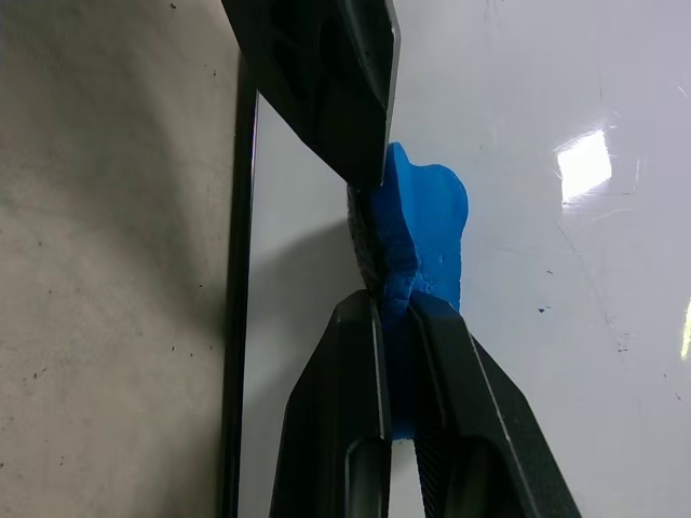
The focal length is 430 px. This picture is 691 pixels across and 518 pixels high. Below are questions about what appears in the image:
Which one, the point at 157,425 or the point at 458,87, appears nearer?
the point at 157,425

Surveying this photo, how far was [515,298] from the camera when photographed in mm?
122

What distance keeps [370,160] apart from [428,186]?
21mm

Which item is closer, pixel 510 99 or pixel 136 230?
pixel 136 230

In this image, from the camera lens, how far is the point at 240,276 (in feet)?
0.428

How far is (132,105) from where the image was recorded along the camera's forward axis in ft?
0.380

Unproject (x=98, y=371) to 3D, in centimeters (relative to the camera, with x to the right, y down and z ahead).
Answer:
(-5.7, 2.7, 10.1)

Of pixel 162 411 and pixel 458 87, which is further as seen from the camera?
pixel 458 87

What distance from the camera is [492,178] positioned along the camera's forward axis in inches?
5.37

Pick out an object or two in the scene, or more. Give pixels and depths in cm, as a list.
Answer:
- eraser (428,226): 10.2 cm

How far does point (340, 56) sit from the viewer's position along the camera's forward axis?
0.074 m

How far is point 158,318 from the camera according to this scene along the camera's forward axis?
0.113m

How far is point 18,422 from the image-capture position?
86mm

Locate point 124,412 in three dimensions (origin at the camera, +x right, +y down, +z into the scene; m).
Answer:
(-0.053, 0.038, 0.104)

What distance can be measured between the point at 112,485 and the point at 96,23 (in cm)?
11.6

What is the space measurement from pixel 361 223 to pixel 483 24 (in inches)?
4.25

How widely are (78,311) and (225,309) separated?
0.041 m

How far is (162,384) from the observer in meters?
0.111
